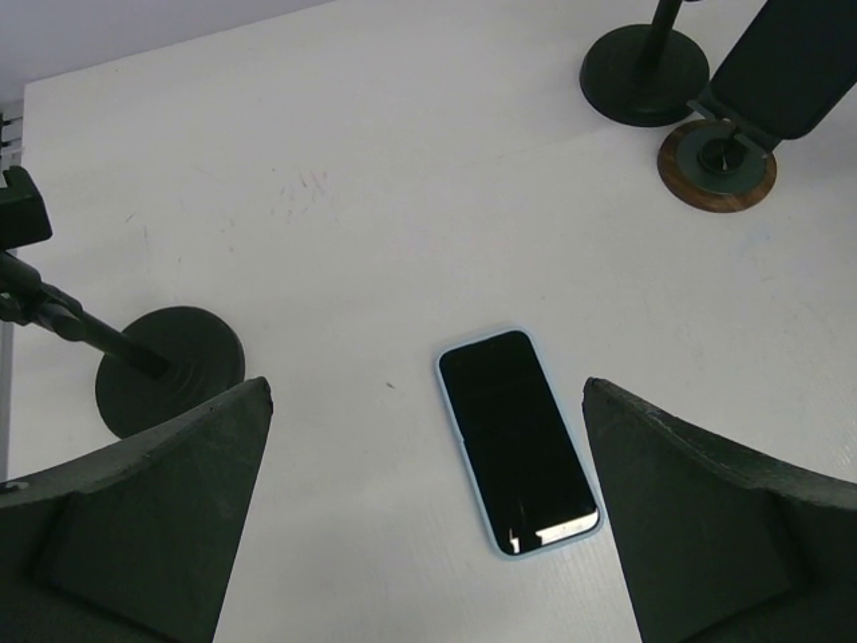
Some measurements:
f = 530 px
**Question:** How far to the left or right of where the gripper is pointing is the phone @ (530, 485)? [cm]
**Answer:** right: 7

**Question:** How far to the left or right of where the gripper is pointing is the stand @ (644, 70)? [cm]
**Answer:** right: 19

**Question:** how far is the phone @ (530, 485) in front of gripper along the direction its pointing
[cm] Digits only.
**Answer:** 6

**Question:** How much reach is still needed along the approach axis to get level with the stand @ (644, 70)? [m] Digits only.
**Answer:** 0.39

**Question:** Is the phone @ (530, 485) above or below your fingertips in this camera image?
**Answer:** below

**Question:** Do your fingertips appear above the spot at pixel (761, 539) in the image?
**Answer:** yes

